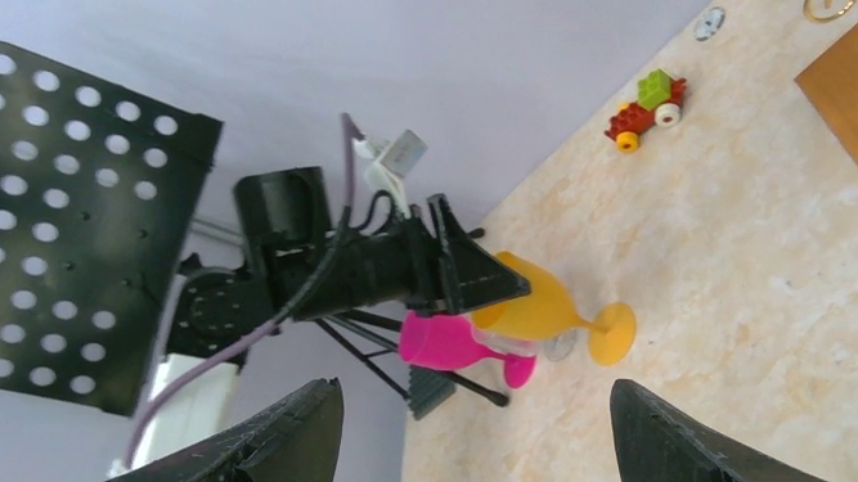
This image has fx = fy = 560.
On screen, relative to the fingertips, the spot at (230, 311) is higher.
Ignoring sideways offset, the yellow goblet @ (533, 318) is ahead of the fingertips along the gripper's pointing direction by 27.2 cm.
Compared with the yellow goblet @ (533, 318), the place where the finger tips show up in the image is lower.
